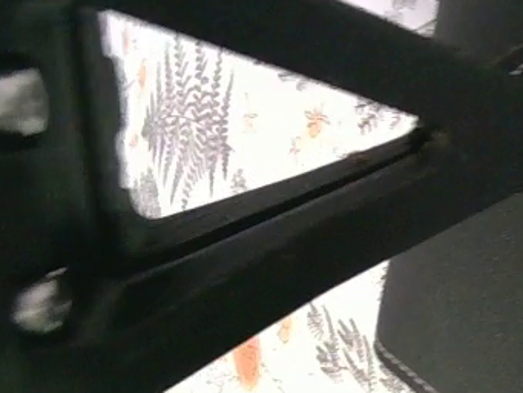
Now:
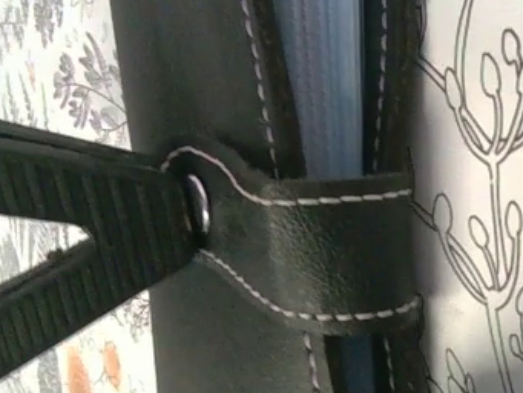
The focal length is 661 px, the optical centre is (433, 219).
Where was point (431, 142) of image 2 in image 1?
out of view
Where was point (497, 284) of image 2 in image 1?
out of view
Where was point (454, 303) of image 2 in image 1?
out of view
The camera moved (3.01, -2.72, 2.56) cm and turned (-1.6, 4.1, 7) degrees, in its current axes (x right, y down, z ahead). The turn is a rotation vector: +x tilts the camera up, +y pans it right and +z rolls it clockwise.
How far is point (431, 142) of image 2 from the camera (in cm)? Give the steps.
In image 1: out of view, so can't triangulate
Estimated depth ~ 9.6 cm
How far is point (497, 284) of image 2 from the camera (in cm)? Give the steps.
In image 1: out of view, so can't triangulate
Estimated depth ~ 8.9 cm
